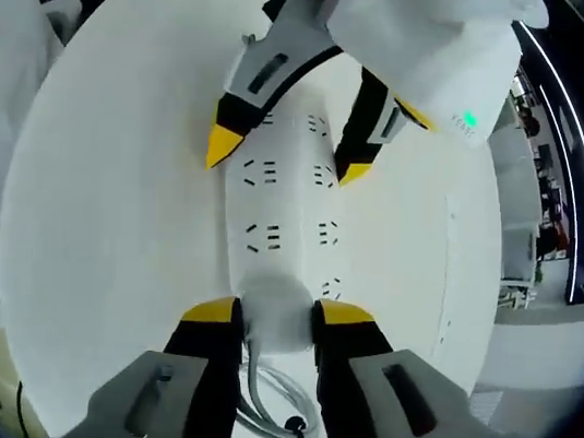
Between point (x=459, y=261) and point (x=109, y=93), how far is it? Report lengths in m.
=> 0.553 m
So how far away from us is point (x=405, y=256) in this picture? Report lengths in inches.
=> 10.3 in
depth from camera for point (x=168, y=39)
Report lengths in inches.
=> 5.9 in
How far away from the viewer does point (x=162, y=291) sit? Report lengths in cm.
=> 13.9 cm
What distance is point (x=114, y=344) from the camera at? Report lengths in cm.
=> 11.4 cm
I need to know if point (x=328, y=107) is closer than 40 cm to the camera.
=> yes
